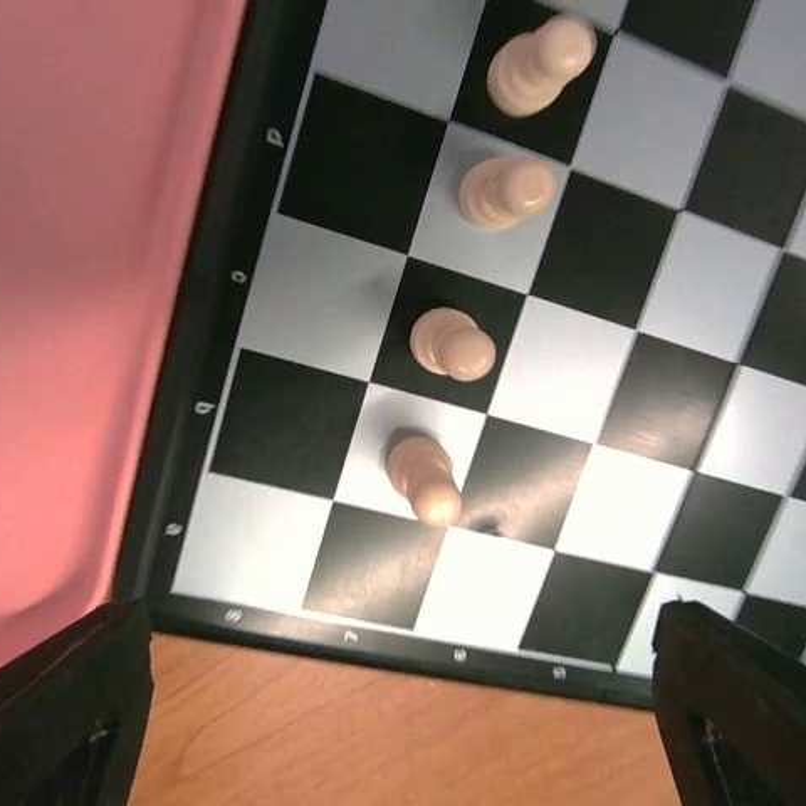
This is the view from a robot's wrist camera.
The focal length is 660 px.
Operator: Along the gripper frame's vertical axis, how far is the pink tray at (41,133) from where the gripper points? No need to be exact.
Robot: The gripper should go 7 cm up.
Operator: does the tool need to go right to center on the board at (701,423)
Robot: yep
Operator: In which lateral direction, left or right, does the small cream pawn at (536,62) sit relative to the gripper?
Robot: For the small cream pawn at (536,62), it's right.
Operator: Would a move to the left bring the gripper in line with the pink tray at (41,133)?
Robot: yep
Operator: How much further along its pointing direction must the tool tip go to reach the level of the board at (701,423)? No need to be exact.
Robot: 9 cm from the fingertips.
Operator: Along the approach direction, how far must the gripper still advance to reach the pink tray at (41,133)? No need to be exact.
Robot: 9 cm in the pointing direction.
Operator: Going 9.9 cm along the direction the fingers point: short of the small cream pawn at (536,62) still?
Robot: nope
